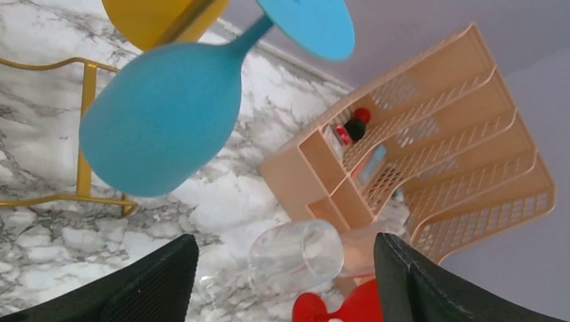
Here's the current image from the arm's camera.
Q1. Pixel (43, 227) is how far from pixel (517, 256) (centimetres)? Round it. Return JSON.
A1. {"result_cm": 82}

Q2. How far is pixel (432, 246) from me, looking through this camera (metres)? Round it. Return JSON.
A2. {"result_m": 0.75}

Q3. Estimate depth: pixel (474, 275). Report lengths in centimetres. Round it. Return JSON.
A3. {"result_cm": 85}

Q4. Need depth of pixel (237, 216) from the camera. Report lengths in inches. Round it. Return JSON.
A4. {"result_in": 22}

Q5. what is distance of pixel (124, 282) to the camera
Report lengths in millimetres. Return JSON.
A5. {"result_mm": 95}

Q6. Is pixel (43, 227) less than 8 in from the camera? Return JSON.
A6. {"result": false}

